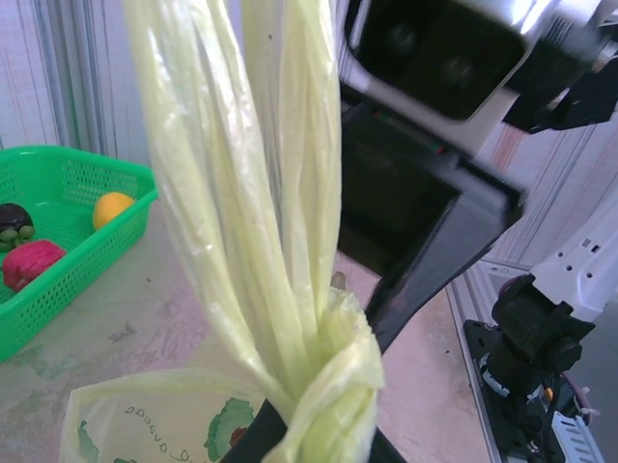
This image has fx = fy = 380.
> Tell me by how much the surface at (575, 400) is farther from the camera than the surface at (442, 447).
8.3cm
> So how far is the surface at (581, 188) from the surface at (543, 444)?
46.0cm
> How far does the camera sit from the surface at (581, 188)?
66.0cm
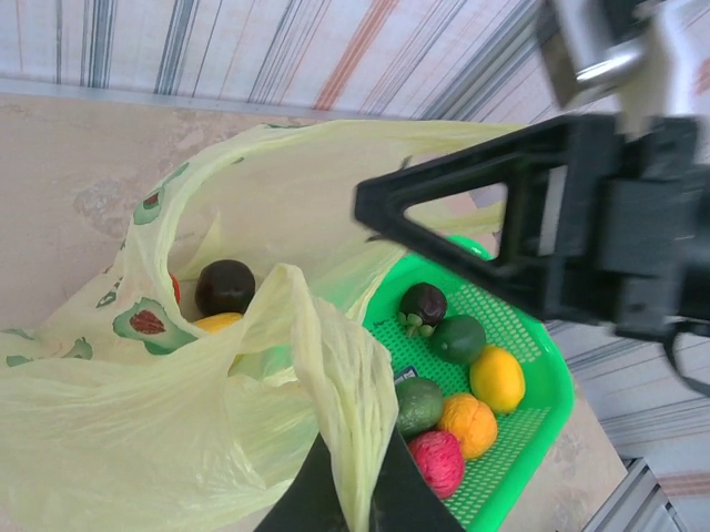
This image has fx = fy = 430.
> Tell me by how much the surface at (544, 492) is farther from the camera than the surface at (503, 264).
43.0cm
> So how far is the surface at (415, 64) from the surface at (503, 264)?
71.2cm
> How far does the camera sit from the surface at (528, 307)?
14.0cm
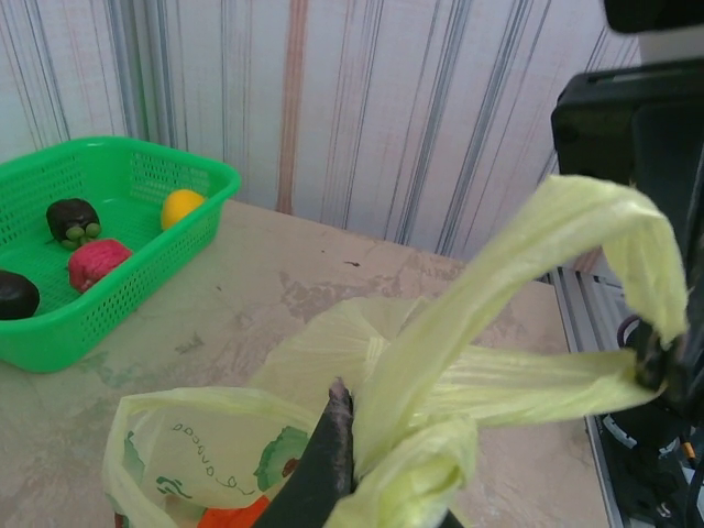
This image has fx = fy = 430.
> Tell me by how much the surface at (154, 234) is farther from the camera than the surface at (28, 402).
23.0cm
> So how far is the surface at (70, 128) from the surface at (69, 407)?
42.8cm
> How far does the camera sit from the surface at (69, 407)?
38.7cm
